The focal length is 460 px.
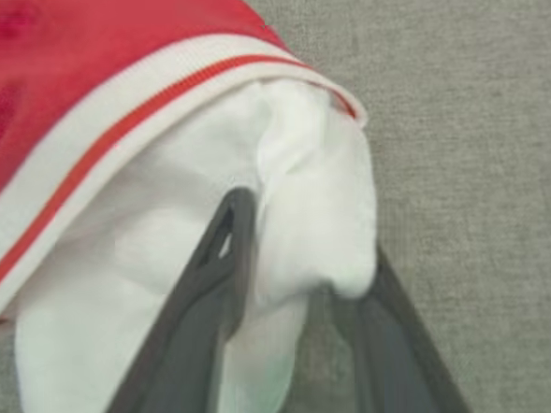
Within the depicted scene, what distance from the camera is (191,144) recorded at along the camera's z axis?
10.2 centimetres

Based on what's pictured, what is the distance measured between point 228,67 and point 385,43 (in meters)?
0.08

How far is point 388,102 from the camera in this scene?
14.5cm

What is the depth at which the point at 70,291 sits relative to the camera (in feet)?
0.38

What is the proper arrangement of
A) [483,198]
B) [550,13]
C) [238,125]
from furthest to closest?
[550,13], [483,198], [238,125]

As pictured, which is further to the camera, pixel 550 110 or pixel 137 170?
pixel 550 110

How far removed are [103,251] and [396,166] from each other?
85 mm

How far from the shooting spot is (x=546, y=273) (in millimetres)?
122

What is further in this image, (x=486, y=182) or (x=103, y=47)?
(x=486, y=182)

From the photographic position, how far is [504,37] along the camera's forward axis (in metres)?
0.15

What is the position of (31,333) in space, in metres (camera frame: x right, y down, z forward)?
(-0.058, 0.030, 0.113)

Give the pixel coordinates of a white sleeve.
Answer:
(145, 247)

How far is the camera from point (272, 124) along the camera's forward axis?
97 millimetres

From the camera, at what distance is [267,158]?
0.309ft

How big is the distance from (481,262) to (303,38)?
9.4 centimetres

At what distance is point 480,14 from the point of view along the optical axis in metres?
0.15

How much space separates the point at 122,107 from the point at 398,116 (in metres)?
0.08

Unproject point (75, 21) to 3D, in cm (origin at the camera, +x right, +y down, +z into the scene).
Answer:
(-5.0, -4.7, 11.3)
